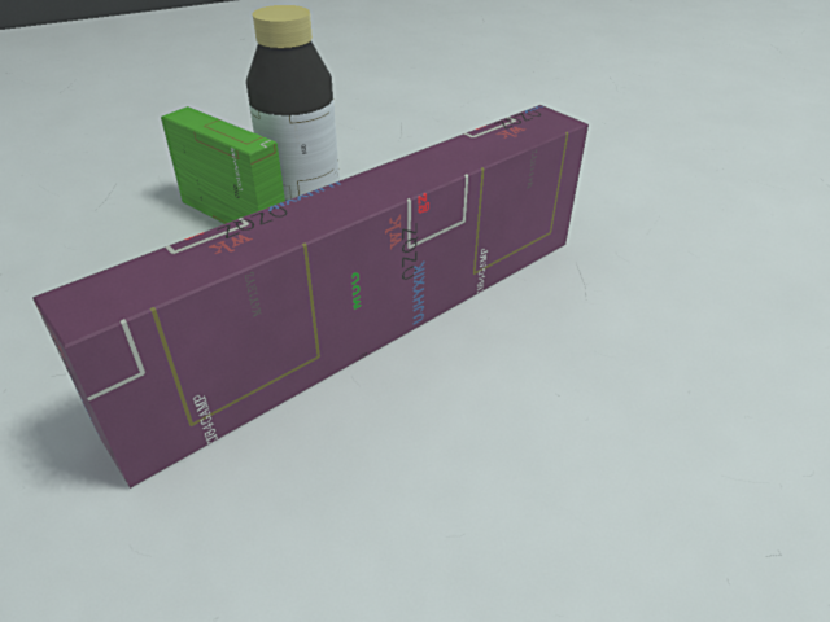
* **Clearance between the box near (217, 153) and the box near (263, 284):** 8 cm
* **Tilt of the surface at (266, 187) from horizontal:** 90°
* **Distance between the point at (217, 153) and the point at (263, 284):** 15 cm
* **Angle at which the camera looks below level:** 40°
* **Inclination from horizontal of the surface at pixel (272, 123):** 90°
